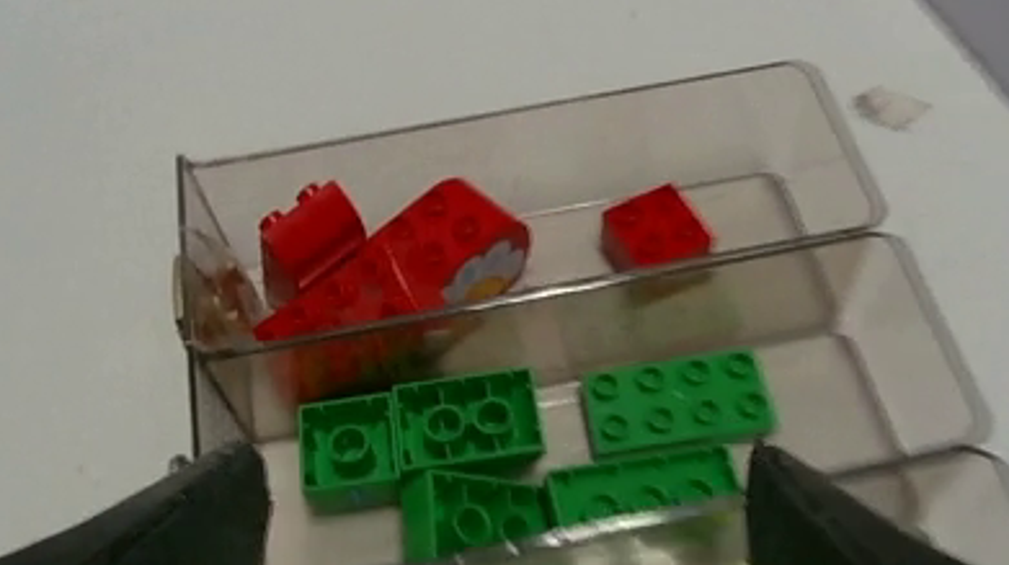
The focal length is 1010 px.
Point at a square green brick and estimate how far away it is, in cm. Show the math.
Pixel: (349, 457)
Edge pixels: (341, 400), (353, 508)
Span in pixels = sqrt((353 - 341)^2 + (508 - 400)^2) = 109 px
Real span: about 3.6 cm
Distance = focal length * real span / span in pixels = 1010 * 3.6 / 109 = 33.4 cm
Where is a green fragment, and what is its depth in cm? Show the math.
Pixel: (710, 398)
Edge pixels: (588, 418), (766, 390)
Span in pixels = sqrt((766 - 588)^2 + (418 - 390)^2) = 180 px
Real span: about 6.2 cm
Distance = focal length * real span / span in pixels = 1010 * 6.2 / 180 = 34.8 cm
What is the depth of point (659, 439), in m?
0.344
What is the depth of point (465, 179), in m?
0.379
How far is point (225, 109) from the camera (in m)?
0.441
